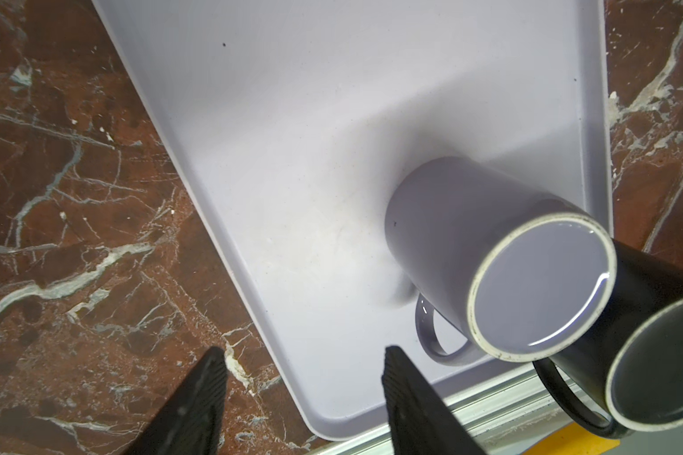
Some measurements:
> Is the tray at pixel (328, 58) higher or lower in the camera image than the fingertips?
Higher
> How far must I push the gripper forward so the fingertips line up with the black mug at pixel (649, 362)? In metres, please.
0.031 metres
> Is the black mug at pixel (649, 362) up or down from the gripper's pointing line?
Down
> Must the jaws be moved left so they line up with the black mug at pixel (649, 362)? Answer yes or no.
No
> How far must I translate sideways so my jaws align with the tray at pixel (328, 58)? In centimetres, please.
Right: 1.7 centimetres
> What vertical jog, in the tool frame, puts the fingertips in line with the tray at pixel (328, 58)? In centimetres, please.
Up: 7.5 centimetres
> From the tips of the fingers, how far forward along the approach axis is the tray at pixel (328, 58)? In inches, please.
5.3 inches
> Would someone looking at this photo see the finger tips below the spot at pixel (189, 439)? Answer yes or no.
No
